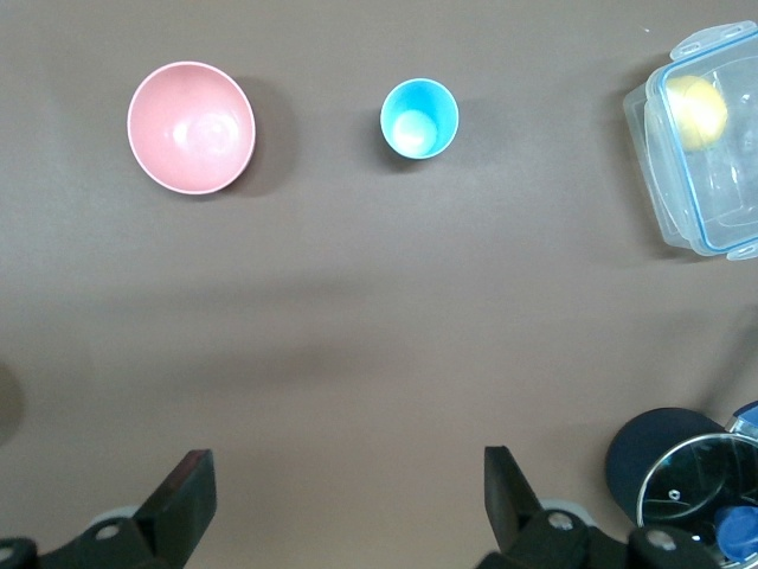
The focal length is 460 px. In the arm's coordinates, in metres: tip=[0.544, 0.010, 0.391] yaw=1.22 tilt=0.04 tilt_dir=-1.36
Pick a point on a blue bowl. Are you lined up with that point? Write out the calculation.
Blue bowl: at (419, 109)
Where the gripper would land: (379, 291)
Offset right in the image: about 0.048 m
Offset up in the image: about 0.208 m
Image right, in the arm's axes = (cos(yaw), sin(yaw)) = (cos(1.22), sin(1.22)) = (0.344, 0.939)
Image up, in the arm's axes = (-sin(yaw), cos(yaw)) = (-0.939, 0.344)
Move = offset right * image right + offset up * image up = 0.048 * (0.344, 0.939) + 0.208 * (-0.939, 0.344) = (-0.179, 0.117) m
New position = tip + move = (0.544, 0.010) + (-0.179, 0.117) = (0.365, 0.127) m
Length of the move = sqrt((-0.179)^2 + 0.117^2) = 0.214 m
Lined up (within 0.02 m)? 0.214 >= 0.02, so no
